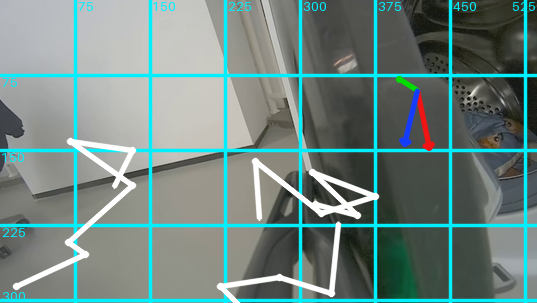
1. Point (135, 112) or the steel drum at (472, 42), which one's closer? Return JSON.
{"estimate": "steel drum at (472, 42)"}
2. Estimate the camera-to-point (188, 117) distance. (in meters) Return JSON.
{"estimate_m": 1.82}
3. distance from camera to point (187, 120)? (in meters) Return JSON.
{"estimate_m": 1.82}
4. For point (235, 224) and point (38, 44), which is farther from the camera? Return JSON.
{"estimate": "point (38, 44)"}
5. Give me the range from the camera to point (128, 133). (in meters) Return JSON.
{"estimate_m": 1.84}
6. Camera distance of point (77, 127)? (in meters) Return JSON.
{"estimate_m": 1.95}
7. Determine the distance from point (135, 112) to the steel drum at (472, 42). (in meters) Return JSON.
{"estimate_m": 1.77}
